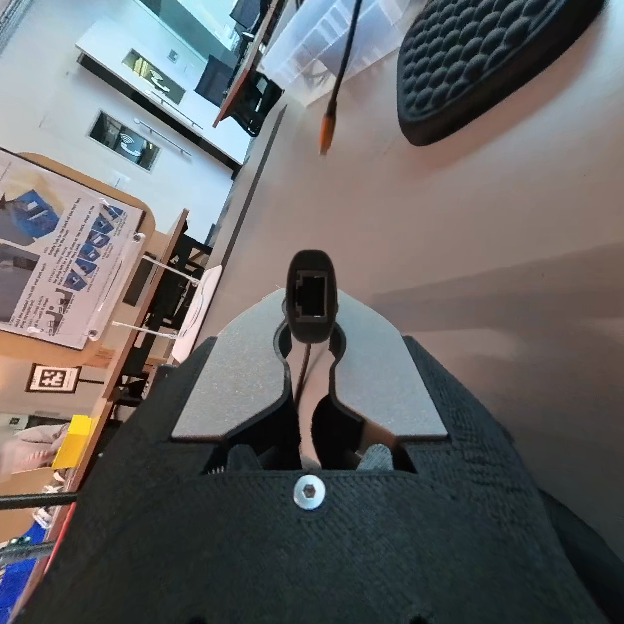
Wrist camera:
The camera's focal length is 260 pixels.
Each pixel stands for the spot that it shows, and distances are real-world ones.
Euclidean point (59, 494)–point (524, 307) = 71in
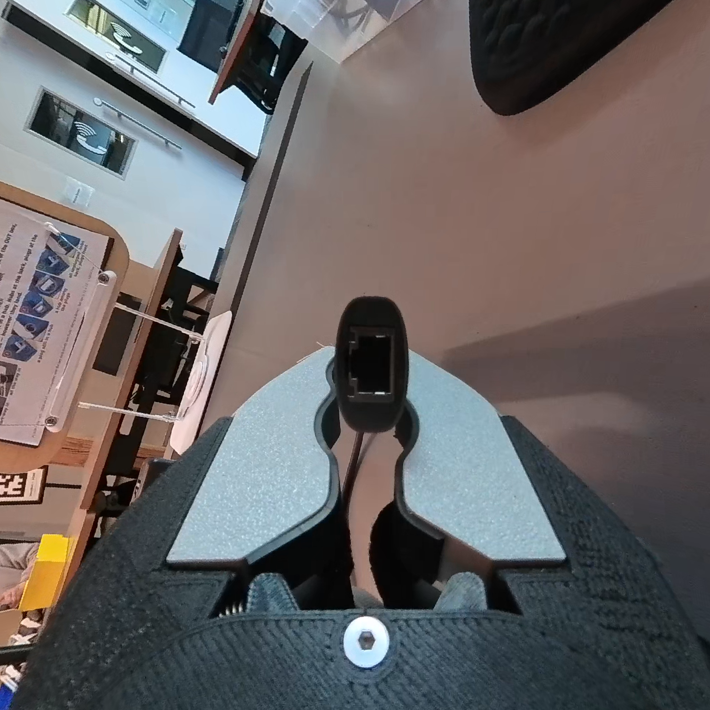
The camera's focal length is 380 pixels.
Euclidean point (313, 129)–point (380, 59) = 6in
